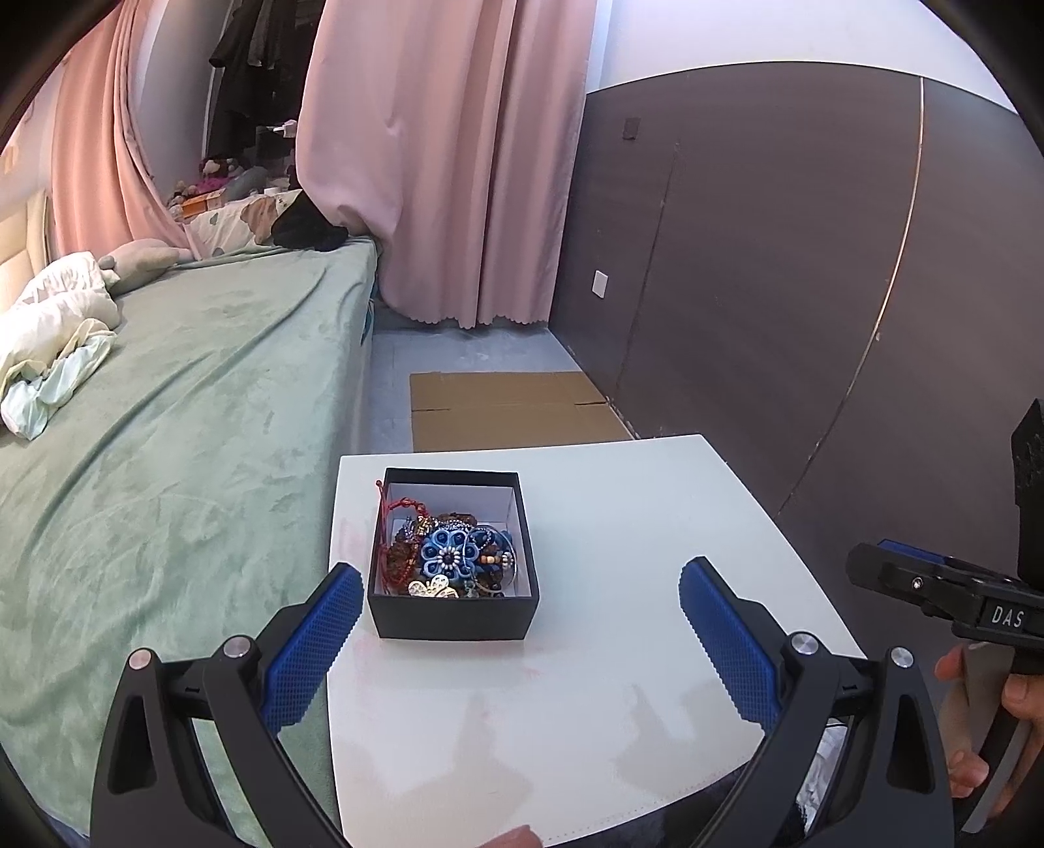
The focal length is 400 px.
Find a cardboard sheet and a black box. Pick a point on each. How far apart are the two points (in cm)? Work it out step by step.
Cardboard sheet: pixel (491, 410), depth ≈ 128.4 cm
Black box: pixel (491, 496), depth ≈ 32.2 cm
Difference in the image plane ≈ 17.2 cm
Depth difference = 128.4 − 32.2 = 96.2 cm
Total distance = √(difference in the image plane² + depth difference²) = √(17.2² + 96.2²) = 97.7 cm
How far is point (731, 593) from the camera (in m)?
0.085
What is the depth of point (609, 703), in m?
0.226
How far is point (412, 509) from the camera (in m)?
0.318
